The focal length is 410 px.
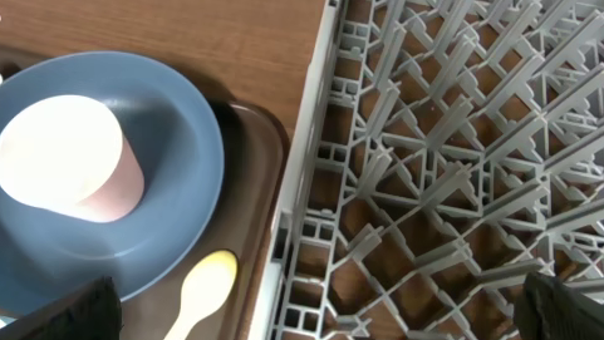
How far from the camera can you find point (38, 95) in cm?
32.6

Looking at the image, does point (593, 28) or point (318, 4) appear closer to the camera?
point (593, 28)

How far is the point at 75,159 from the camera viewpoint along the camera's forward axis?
252 mm

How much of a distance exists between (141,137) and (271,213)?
0.13m

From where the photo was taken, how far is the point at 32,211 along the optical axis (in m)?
0.32

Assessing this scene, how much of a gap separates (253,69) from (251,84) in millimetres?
17

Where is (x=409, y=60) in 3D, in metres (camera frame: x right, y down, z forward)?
(0.100, -0.101, 0.373)

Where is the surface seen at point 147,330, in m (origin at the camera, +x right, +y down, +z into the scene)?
(-0.112, 0.116, 0.299)

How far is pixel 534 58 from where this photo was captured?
0.966 feet

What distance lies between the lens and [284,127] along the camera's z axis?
1.202ft

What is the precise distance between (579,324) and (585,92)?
1.041 ft

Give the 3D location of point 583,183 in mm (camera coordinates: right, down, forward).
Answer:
(246, 12, 348)

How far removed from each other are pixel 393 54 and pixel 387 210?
125 millimetres

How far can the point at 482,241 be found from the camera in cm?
32.8

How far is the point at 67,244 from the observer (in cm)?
31.8

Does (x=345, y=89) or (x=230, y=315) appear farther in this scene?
(x=345, y=89)

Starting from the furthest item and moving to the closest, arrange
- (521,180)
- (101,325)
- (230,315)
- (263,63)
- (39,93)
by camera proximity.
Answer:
(263,63) > (521,180) > (39,93) > (230,315) > (101,325)

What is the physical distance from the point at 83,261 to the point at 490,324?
0.32m

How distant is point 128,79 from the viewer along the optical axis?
0.34m

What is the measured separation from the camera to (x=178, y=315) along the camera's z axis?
304 millimetres

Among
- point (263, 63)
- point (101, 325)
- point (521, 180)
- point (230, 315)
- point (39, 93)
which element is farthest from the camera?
point (263, 63)

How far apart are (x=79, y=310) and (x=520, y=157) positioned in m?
0.37
